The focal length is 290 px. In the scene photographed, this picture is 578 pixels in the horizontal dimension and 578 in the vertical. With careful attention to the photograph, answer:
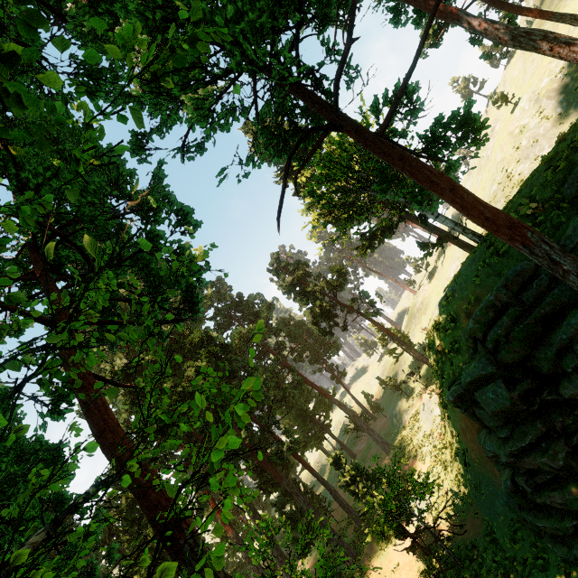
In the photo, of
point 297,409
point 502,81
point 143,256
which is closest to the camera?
point 143,256

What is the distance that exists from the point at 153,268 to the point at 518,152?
115ft

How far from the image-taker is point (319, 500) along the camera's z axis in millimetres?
32125

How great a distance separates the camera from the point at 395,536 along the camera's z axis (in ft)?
54.3

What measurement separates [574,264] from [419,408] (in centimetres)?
2815

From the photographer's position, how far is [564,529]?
8516 millimetres

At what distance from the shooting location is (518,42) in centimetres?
1350

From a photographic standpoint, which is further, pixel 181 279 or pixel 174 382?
pixel 174 382

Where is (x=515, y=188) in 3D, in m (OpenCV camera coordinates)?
(22.00, -9.79, 28.11)

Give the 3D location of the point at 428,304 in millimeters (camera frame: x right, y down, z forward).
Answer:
(23160, 2623, 47969)

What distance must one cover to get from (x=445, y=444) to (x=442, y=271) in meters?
36.7

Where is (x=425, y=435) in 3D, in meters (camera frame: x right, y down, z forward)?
(12.09, 12.97, 25.55)

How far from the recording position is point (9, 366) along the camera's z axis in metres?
3.79

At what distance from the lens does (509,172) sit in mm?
29281

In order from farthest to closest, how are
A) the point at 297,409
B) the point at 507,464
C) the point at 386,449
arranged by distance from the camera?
the point at 297,409 > the point at 386,449 > the point at 507,464

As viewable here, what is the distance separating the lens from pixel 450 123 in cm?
993

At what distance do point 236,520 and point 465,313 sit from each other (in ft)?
188

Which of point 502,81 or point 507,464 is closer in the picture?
point 507,464

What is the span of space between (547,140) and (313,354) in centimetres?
4447

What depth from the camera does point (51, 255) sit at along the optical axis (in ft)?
7.45

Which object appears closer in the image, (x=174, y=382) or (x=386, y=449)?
(x=174, y=382)

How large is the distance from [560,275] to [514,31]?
13.9m

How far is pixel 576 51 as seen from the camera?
12359 millimetres
